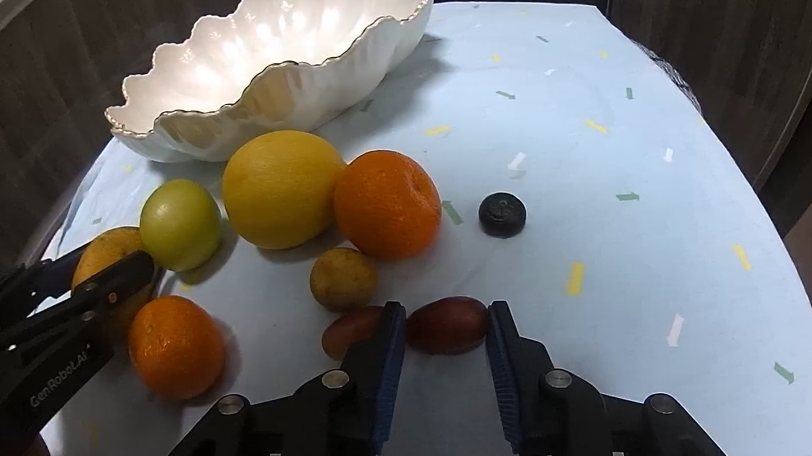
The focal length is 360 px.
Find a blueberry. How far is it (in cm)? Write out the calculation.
Pixel: (502, 214)
Edge pixels: (478, 212), (525, 218)
Apparent span = √((525 - 478)² + (218 - 212)²) = 47 px
Real span ≈ 2.1 cm
Depth = focal length × real span / apparent span = 360 × 2.1 / 47 = 16.1 cm
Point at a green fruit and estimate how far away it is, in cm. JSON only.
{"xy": [179, 219], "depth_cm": 13.3}
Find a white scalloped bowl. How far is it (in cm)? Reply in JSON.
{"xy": [220, 89], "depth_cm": 27.9}
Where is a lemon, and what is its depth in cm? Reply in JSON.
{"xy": [278, 180], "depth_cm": 13.2}
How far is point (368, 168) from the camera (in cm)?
13.6
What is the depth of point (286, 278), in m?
0.149
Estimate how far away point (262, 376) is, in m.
0.119
